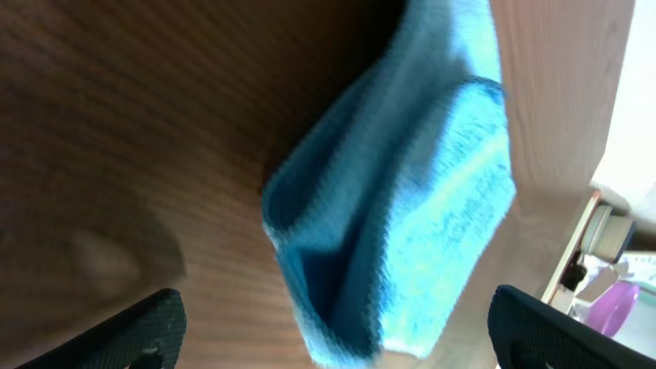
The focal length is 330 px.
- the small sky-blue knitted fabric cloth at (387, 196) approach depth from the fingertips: 2.8 cm.
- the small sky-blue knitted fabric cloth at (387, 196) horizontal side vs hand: Right.
